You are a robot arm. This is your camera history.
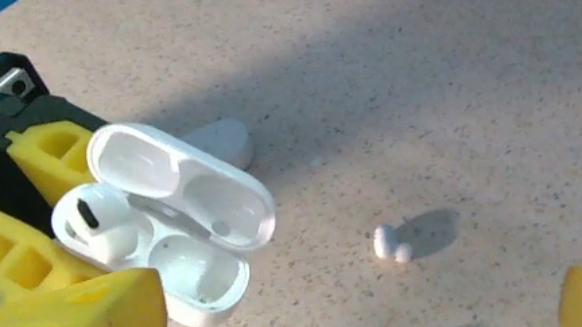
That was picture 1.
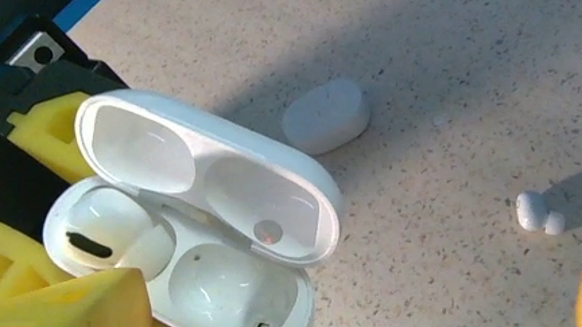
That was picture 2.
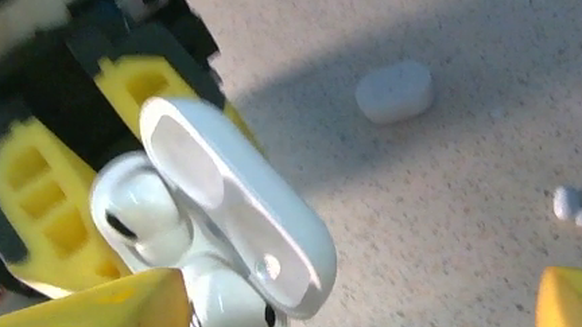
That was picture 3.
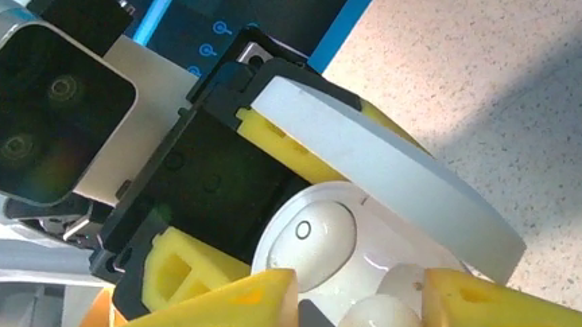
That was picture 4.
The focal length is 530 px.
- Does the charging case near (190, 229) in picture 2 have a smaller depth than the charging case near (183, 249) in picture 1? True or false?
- true
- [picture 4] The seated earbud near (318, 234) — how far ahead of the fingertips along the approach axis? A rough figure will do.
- 2 cm
